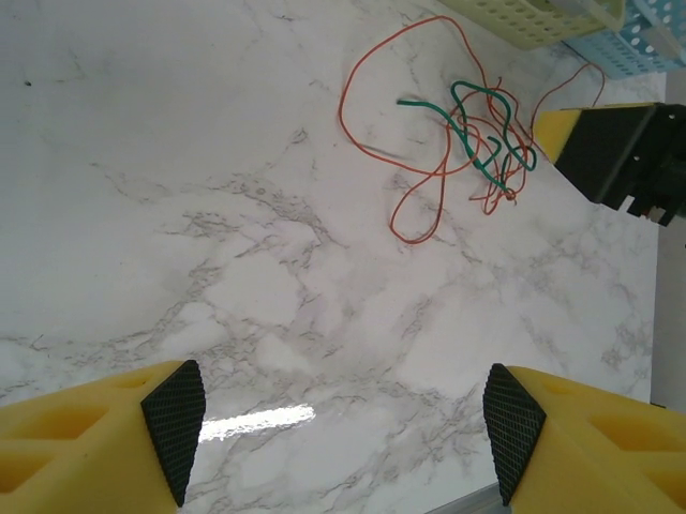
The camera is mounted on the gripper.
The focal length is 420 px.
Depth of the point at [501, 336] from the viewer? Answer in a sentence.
The depth of the point at [501, 336] is 0.392 meters.
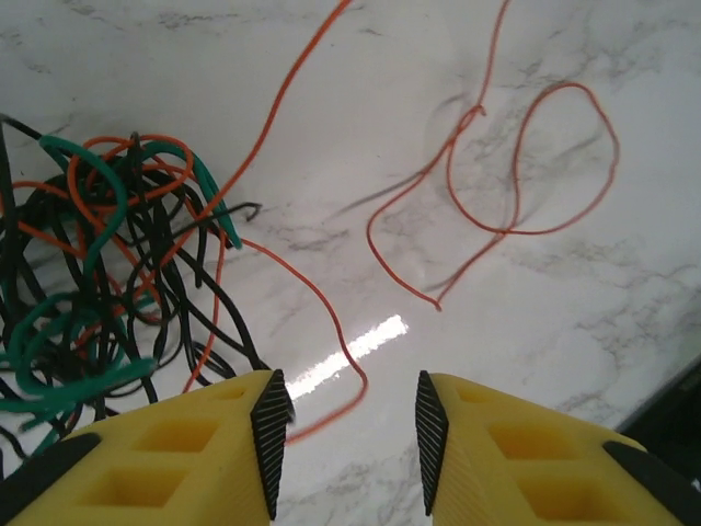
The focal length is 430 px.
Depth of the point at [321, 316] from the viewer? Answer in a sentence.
The depth of the point at [321, 316] is 0.203 meters.
